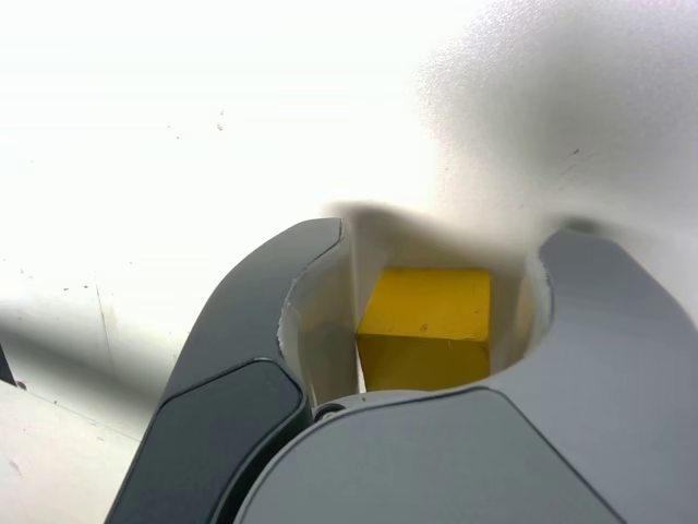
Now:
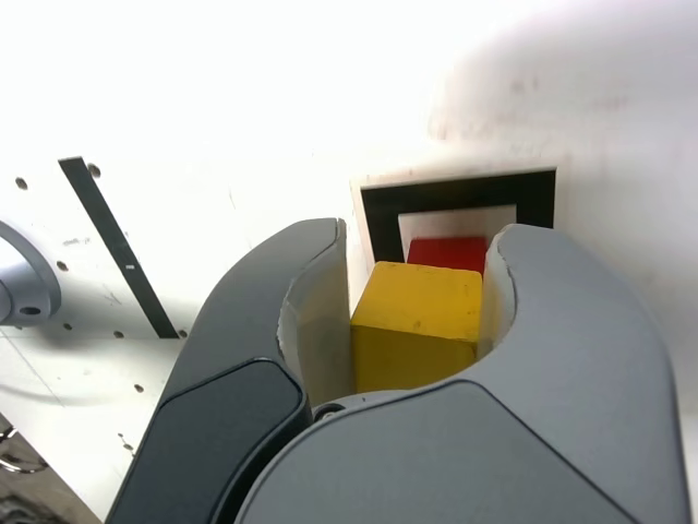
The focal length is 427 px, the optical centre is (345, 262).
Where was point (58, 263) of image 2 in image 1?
out of view
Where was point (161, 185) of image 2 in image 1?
[34, 273]
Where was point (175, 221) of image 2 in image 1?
[39, 305]
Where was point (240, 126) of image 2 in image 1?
[129, 273]
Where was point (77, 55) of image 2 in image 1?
out of view
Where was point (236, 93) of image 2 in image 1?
[132, 249]
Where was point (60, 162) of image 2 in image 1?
out of view
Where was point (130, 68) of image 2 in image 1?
[26, 171]
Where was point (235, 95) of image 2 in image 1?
[131, 250]
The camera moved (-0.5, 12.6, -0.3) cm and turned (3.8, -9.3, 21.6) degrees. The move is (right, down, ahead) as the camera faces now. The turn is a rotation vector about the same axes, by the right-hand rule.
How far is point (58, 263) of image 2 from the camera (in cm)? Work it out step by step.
In image 1: out of view, so can't triangulate
Depth by eye ≈ 32.0 cm
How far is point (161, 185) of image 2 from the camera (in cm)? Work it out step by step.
In image 1: (34, 273)
Lens distortion: small
Corrected for the turn = (34, 273) rotated by (-3.8, 9.3, -21.6) degrees = (153, 391)
Parallax in y = 391 − 185 = 206 px
Pixels from centre = 391 − 262 = 129 px
Depth = (focal length × move down − pixels from centre × move ahead) ÷ parallax = (427 × 12.6 − 129 × (-0.3)) ÷ 206 = (5380.2 − (-38.7)) ÷ 206 = 5418.9 ÷ 206 = 26.3 cm
